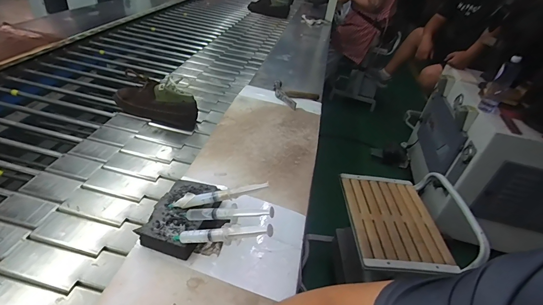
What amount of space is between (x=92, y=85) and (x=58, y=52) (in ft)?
0.912

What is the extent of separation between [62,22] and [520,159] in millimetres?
2495

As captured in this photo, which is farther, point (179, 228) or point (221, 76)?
point (221, 76)

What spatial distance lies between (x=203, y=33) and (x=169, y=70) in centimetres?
56.0

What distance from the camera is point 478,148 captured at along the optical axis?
1266 mm

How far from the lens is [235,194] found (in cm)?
48.3

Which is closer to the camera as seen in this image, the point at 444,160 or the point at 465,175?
the point at 465,175

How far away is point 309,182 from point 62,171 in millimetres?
517

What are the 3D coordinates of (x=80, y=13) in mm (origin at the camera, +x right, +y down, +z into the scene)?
(-1191, -869, 1889)

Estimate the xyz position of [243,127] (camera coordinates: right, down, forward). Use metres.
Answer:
(-0.071, -0.064, 0.763)

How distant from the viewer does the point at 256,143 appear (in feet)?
2.355

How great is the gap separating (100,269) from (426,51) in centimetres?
222.1

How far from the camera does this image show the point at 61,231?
1.715 ft

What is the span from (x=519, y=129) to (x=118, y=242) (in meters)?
1.480

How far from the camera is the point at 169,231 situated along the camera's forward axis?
45.4 cm

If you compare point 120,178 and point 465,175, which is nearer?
point 120,178

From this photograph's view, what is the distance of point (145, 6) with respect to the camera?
6.556ft

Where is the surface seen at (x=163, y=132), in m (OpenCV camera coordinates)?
(-0.289, -0.052, 0.812)

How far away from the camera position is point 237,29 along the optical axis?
1.731 metres

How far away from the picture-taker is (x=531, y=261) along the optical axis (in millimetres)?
241

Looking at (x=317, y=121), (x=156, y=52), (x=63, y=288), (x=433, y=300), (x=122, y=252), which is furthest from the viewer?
(x=156, y=52)

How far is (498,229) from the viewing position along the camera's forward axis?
1409 mm

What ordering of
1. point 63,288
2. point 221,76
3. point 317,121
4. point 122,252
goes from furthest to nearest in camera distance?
point 221,76 → point 317,121 → point 122,252 → point 63,288
